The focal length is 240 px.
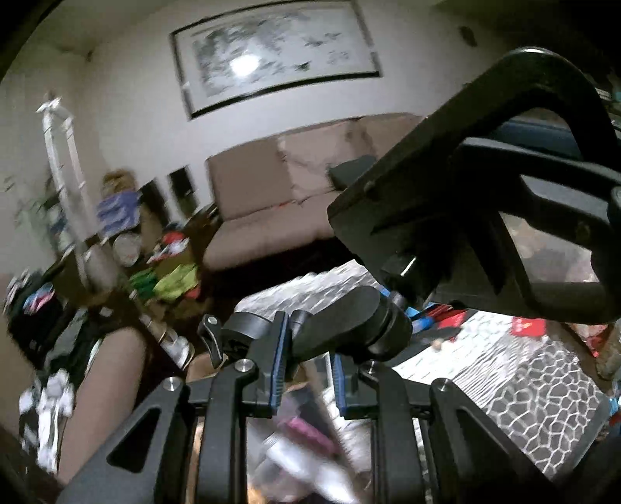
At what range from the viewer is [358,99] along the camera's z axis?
65.78 inches

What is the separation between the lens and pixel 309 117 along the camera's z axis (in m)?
1.680

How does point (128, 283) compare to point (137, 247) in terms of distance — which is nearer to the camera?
point (128, 283)

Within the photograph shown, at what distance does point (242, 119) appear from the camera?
1.588 m

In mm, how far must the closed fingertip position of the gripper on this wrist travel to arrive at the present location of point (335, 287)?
529

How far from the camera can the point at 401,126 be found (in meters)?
1.573

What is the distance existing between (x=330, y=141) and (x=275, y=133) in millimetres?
473

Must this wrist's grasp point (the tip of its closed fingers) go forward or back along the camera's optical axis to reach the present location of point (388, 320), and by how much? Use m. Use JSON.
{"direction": "back", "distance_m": 0.050}

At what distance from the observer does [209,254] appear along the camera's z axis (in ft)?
3.923

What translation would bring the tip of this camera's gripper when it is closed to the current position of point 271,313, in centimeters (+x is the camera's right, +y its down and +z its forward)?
(-10.3, 10.7, 49.7)

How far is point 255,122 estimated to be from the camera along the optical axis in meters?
1.618

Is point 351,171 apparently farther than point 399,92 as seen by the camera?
No

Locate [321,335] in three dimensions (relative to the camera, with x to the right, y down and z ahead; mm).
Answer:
(5, 31, 94)

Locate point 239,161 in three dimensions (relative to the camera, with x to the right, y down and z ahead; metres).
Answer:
(-0.502, -0.703, 1.567)

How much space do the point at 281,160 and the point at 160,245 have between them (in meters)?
1.041

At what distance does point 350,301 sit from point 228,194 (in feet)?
5.596

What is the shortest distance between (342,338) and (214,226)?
5.109 feet

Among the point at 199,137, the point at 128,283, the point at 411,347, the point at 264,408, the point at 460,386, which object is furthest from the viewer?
the point at 199,137

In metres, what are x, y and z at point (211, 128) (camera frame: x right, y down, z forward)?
(-0.769, -1.034, 1.563)

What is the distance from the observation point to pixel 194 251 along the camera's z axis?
4.009ft

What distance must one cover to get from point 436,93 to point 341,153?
140.8cm

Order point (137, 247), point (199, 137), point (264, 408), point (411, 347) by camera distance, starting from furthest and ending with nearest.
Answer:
1. point (199, 137)
2. point (137, 247)
3. point (411, 347)
4. point (264, 408)

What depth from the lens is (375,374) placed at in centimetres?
7.4

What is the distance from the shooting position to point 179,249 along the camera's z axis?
4.315ft

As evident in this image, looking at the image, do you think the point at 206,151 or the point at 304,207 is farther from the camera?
the point at 206,151

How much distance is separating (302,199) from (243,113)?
2.858 feet

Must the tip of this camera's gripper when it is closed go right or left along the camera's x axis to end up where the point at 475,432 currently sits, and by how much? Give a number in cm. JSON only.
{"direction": "right", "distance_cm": 4.8}
